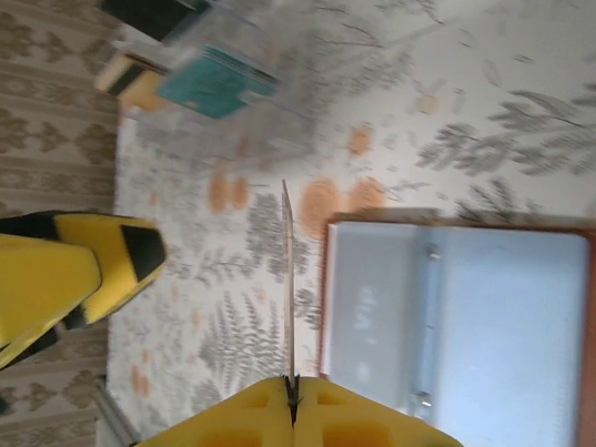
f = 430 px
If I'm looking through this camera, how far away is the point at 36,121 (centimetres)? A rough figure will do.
approx. 67 centimetres
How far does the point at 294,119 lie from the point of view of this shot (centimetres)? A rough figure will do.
approx. 31 centimetres
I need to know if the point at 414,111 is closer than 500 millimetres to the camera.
yep
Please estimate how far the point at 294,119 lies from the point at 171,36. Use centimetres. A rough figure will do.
approx. 11 centimetres
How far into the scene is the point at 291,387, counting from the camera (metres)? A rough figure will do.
approx. 0.08 metres
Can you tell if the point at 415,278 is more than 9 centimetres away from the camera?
yep
